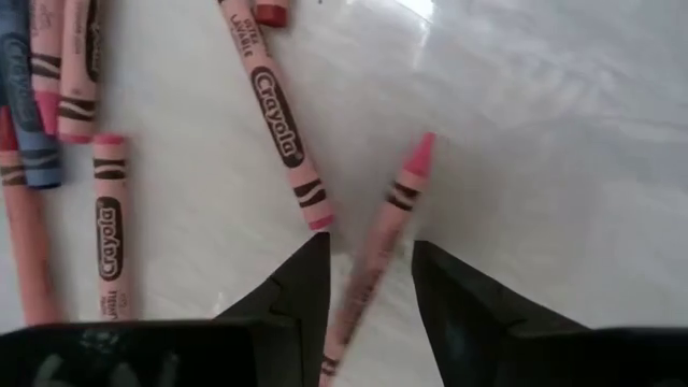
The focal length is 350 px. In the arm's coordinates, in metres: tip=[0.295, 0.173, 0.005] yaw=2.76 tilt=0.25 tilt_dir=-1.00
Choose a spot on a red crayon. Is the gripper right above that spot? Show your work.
Red crayon: at (406, 188)
Spot straight below the gripper: (382, 254)
Offset right in the image: about 0.008 m
Offset up in the image: about 0.024 m
Image right, in the arm's axes = (cos(yaw), sin(yaw)) = (cos(2.76), sin(2.76)) = (-0.928, 0.372)
Image up, in the arm's axes = (-sin(yaw), cos(yaw)) = (-0.372, -0.928)
Move = offset right * image right + offset up * image up = 0.008 * (-0.928, 0.372) + 0.024 * (-0.372, -0.928) = (-0.016, -0.019) m
New position = tip + move = (0.295, 0.173) + (-0.016, -0.019) = (0.279, 0.154) m
Distance to move = sqrt((-0.016)^2 + (-0.019)^2) = 0.025 m
Lined up (within 0.02 m)? 0.025 >= 0.02, so no
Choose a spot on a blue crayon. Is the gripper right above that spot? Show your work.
Blue crayon: at (39, 149)
Spot straight below the gripper: (382, 254)
Offset right in the image: about -0.106 m
Offset up in the image: about 0.033 m
Image right, in the arm's axes = (cos(yaw), sin(yaw)) = (cos(2.76), sin(2.76)) = (-0.928, 0.372)
Image up, in the arm's axes = (-sin(yaw), cos(yaw)) = (-0.372, -0.928)
Move = offset right * image right + offset up * image up = -0.106 * (-0.928, 0.372) + 0.033 * (-0.372, -0.928) = (0.086, -0.070) m
New position = tip + move = (0.295, 0.173) + (0.086, -0.070) = (0.381, 0.103) m
Distance to move = sqrt(0.086^2 + (-0.070)^2) = 0.111 m
Lined up (within 0.02 m)? 0.111 >= 0.02, so no
